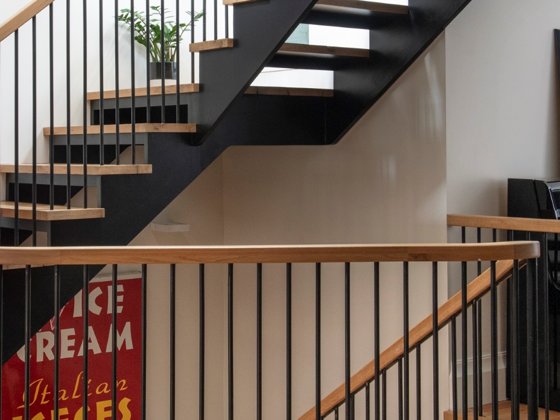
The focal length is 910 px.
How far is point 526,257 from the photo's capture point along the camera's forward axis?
10.1 feet

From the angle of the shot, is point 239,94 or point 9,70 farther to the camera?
point 9,70

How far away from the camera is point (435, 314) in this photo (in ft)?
9.37

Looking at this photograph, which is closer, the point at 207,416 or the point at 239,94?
the point at 239,94

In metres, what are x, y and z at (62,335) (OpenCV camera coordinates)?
(-1.28, 0.74, 5.35)

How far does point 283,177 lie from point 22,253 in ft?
10.1

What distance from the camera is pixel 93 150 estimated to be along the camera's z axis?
4.59 m

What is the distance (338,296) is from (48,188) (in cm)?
190

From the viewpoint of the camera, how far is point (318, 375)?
9.76 ft

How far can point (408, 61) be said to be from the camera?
15.2 feet

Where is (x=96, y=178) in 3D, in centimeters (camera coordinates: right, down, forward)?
(-82, -14, 403)

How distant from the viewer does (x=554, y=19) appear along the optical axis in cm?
532

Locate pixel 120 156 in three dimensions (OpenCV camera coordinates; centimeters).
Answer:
(-91, -30, 514)

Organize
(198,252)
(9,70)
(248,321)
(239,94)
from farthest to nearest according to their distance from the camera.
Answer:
(248,321)
(9,70)
(239,94)
(198,252)

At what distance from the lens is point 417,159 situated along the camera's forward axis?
4973mm

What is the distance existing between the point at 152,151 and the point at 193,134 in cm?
24

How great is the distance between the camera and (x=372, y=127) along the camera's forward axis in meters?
5.18

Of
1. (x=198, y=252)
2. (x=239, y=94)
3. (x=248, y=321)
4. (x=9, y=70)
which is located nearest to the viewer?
(x=198, y=252)

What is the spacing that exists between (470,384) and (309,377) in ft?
3.58

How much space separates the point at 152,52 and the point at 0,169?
117 cm

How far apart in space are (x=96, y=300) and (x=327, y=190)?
1524 mm

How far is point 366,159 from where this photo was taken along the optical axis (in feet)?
17.2

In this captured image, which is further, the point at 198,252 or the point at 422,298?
the point at 422,298
